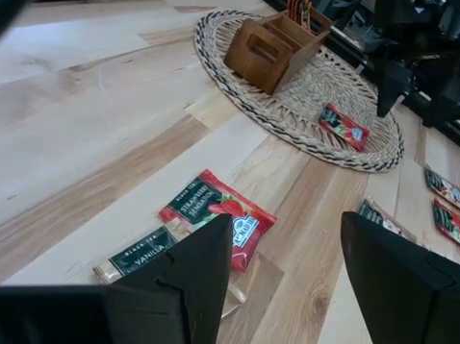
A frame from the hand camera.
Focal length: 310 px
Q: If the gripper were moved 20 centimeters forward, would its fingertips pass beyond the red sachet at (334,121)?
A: no
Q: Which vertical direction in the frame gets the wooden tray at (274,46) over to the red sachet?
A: down
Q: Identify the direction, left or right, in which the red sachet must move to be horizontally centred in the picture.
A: left
